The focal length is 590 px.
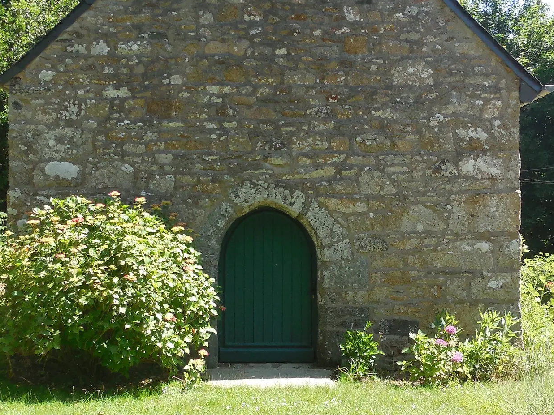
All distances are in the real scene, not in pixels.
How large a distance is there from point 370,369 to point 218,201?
2.38 m

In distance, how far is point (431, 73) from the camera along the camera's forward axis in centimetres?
643

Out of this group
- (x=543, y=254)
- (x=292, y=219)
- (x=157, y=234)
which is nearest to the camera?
(x=157, y=234)

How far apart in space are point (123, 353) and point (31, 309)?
0.87 meters

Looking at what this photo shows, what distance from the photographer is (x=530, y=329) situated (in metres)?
6.36

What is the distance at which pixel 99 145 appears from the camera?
20.4 feet

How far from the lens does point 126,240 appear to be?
17.2 feet

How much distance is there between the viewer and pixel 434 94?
6.43 meters

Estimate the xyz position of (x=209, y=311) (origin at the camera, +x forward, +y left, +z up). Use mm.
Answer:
(5595, 644, -985)

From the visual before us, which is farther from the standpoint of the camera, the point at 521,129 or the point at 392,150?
the point at 521,129

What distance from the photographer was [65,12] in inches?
546

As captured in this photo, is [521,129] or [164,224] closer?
[164,224]

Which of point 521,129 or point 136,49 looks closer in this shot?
point 136,49

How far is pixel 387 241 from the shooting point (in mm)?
6368

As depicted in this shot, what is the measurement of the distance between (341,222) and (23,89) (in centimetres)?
363

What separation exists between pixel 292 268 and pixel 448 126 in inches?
90.9

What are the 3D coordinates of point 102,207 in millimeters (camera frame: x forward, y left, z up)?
(5775, 1710, -5)

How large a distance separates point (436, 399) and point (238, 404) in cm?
173

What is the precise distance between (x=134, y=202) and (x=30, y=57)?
73.4 inches

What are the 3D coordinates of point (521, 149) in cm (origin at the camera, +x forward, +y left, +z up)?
(2051, -840, 198)

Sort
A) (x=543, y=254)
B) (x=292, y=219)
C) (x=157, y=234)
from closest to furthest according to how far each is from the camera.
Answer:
(x=157, y=234) < (x=292, y=219) < (x=543, y=254)

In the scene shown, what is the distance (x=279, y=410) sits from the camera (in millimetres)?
4699

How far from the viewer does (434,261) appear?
20.9 ft
